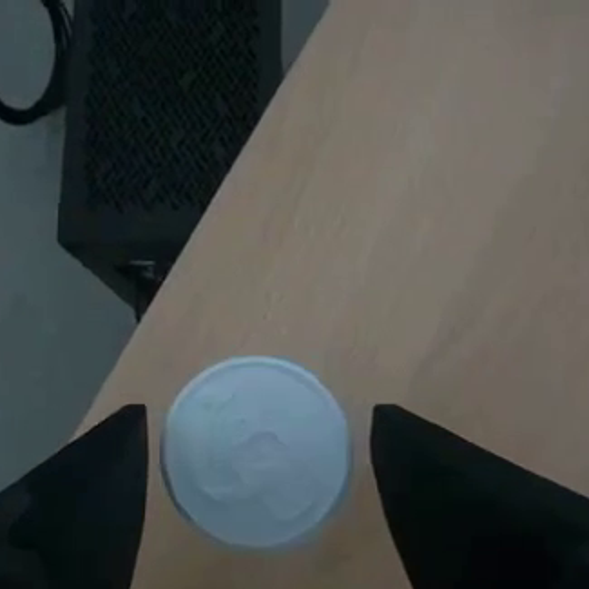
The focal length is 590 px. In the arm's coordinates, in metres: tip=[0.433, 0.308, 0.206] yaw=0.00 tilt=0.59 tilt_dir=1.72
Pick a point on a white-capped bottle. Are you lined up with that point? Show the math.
White-capped bottle: pixel (256, 452)
Spot straight below the gripper: (262, 433)
Gap right in the picture ~ -0.001 m
Gap up in the picture ~ -0.003 m
Picture right, in the arm's axes = (cos(yaw), sin(yaw)) = (cos(0.00), sin(0.00)) = (1.000, 0.000)
Picture up, in the arm's axes = (-sin(yaw), cos(yaw)) = (0.000, 1.000)
Move = gap right * picture right + gap up * picture up = -0.001 * (1.000, 0.000) + (-0.003) * (0.000, 1.000) = (-0.001, -0.003) m
Goal = tip + move = (0.433, 0.308) + (-0.001, -0.003) = (0.432, 0.305) m
Distance to move = sqrt((-0.001)**2 + (-0.003)**2) = 0.003 m
Lined up (within 0.02 m)? 0.003 < 0.02, so yes
